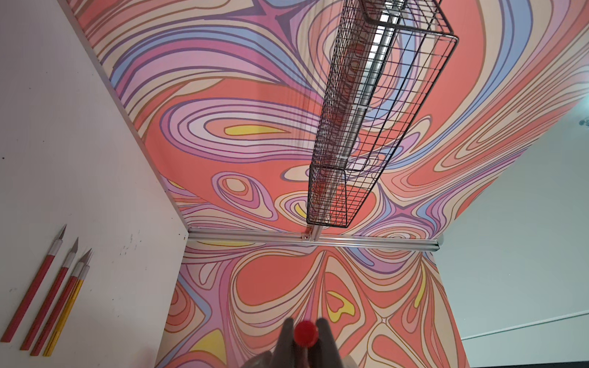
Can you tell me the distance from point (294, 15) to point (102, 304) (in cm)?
56.2

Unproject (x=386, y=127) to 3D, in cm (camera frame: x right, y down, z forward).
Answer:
(20.4, -11.8, 54.9)

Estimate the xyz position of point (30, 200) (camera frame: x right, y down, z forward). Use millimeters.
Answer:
(-321, 19, 310)

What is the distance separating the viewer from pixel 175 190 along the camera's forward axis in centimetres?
72.8

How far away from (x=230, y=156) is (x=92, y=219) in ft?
0.989

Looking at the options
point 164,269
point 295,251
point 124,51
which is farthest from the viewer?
point 295,251

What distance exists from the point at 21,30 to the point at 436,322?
1.122m

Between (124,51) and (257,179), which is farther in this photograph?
(257,179)

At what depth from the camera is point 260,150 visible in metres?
0.620

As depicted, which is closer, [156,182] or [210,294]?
[156,182]

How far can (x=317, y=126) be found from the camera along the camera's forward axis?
1.853ft

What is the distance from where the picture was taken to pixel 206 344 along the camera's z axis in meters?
0.723

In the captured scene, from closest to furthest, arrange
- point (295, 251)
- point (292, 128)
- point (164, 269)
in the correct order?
point (292, 128), point (164, 269), point (295, 251)

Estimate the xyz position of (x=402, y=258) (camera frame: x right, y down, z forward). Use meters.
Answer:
(0.417, 0.272, 0.938)

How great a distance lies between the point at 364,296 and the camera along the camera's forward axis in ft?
2.765

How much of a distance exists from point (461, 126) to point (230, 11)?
0.523 metres

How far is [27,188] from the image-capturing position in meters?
0.307

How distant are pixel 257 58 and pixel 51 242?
0.398 meters

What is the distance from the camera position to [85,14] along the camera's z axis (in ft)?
1.278

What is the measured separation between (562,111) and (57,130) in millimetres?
935

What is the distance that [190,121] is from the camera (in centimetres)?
54.8

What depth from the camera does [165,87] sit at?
1.588 feet

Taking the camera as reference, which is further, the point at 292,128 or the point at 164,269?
the point at 164,269
